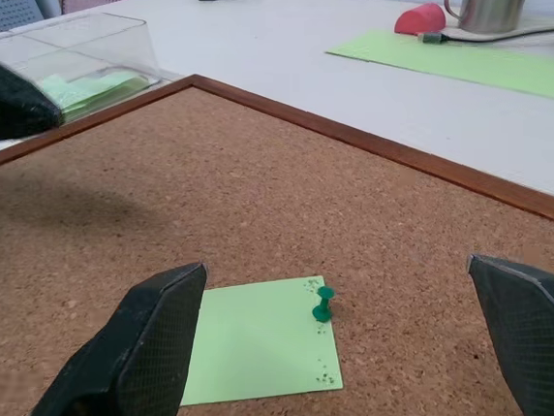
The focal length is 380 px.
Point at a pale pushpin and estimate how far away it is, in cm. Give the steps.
Pixel: (323, 314)
Opposite edges: (321, 321), (325, 286)
Size in the image = √((325 - 321)² + (321 - 286)²) = 35 px
Physical size ≈ 1.4 cm
Distance from the camera = focal length × physical size / size in the image = 380 × 1.4 / 35 = 15.2 cm
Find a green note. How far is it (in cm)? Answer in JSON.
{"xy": [261, 345], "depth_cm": 14.4}
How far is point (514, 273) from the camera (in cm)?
8.0
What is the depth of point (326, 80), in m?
0.360
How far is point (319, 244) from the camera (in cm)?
18.2
